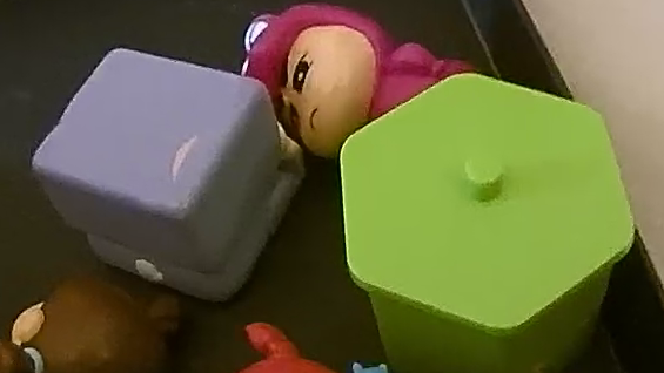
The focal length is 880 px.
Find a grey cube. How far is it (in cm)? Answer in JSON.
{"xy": [160, 160], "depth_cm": 16.9}
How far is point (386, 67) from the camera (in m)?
0.20
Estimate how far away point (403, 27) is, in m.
0.24
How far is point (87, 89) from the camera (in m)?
0.18
